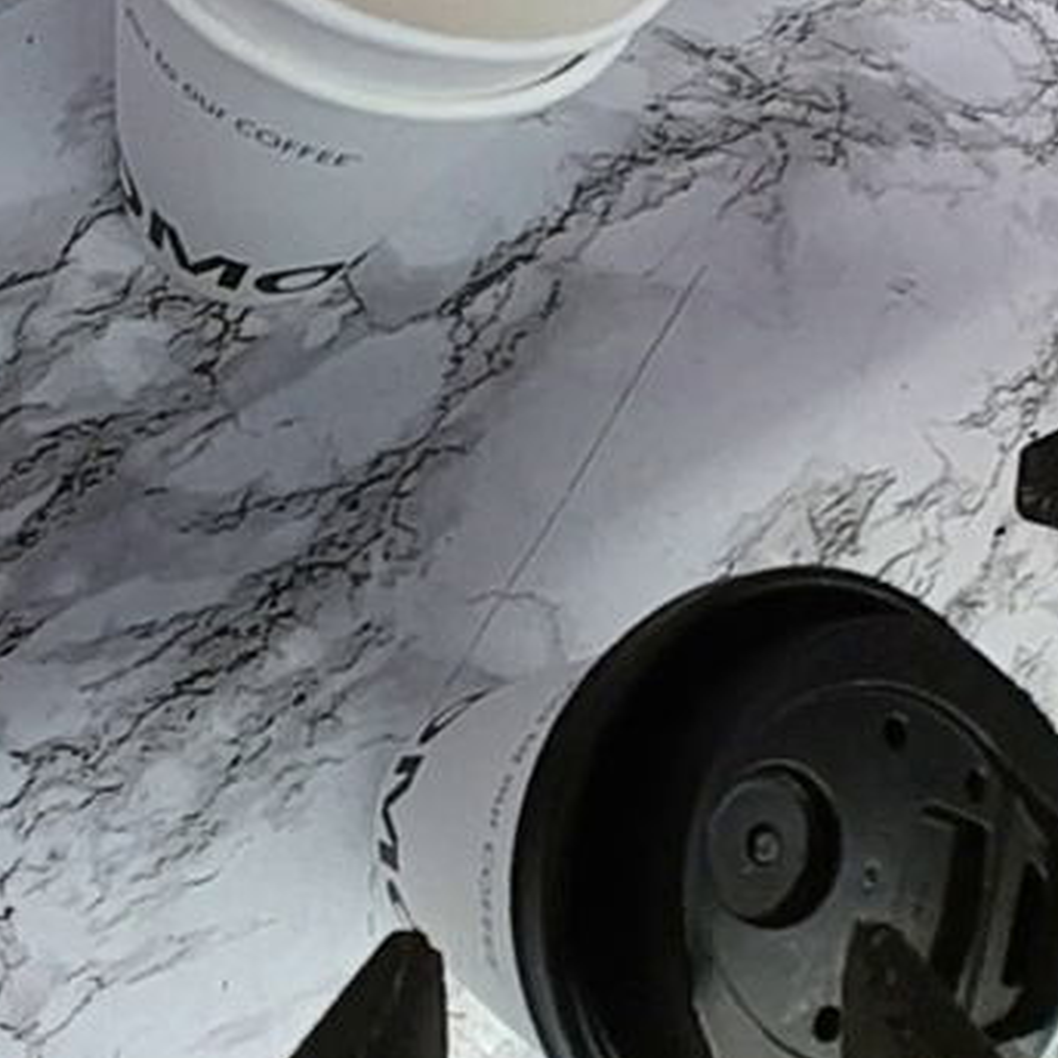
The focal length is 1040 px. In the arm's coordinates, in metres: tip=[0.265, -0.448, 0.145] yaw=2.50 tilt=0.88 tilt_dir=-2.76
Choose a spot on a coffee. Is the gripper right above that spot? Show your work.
Coffee: at (754, 859)
Going straight down, the gripper lands at: (557, 946)
Gap right in the image ≈ 0.021 m
Gap up in the image ≈ 0.009 m
Image right, in the arm's axes = (cos(yaw), sin(yaw)) = (cos(2.50), sin(2.50)) = (-0.801, 0.598)
Image up, in the arm's axes = (-sin(yaw), cos(yaw)) = (-0.598, -0.801)
Move = gap right × image right + gap up × image up = 0.021 × (-0.801, 0.598) + 0.009 × (-0.598, -0.801) = (-0.022, 0.005) m
New position = tip + move = (0.265, -0.448) + (-0.022, 0.005) = (0.243, -0.443) m
Distance to move = √((-0.022)² + 0.005²) = 0.023 m
Lined up (within 0.02 m)? 0.023 ≥ 0.02, so no
